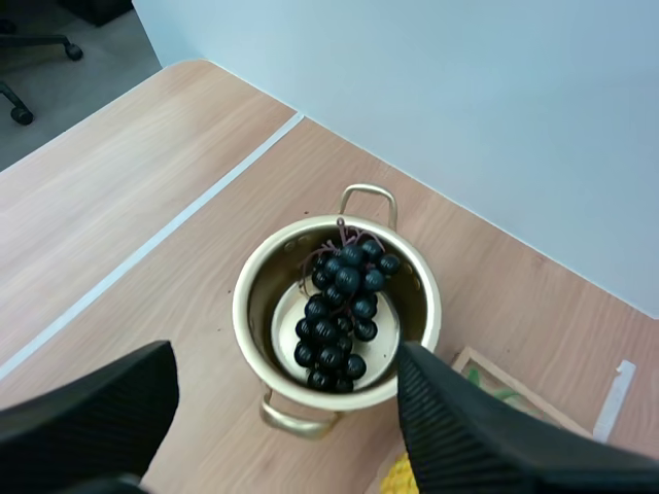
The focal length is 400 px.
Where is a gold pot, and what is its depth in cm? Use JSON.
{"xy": [266, 316], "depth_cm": 36.5}
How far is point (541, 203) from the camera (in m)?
0.38
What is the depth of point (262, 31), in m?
0.46
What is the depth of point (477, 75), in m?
0.33
